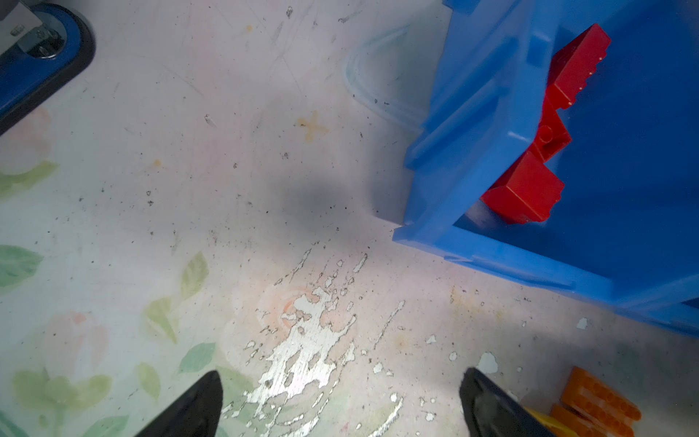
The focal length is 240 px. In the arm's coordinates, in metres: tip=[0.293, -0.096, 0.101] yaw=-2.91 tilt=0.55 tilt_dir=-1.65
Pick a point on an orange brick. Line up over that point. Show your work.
Orange brick: pixel (588, 395)
Where the gripper would land: (319, 312)
Gap right in the image ≈ 0.225 m
Gap up in the image ≈ -0.070 m
Image right, in the arm's axes = (cos(yaw), sin(yaw)) = (cos(-2.91), sin(-2.91)) = (-0.973, -0.230)
Image up, in the arm's axes = (-sin(yaw), cos(yaw)) = (0.230, -0.973)
Move = gap right × image right + gap up × image up = 0.225 × (-0.973, -0.230) + (-0.070) × (0.230, -0.973) = (-0.235, 0.016) m
New position = tip + move = (0.293, -0.096) + (-0.235, 0.016) = (0.058, -0.080) m
Distance to move = √((-0.235)² + 0.016²) = 0.236 m
Lined up before moving (within 0.02 m)? 0.236 ≥ 0.02, so no
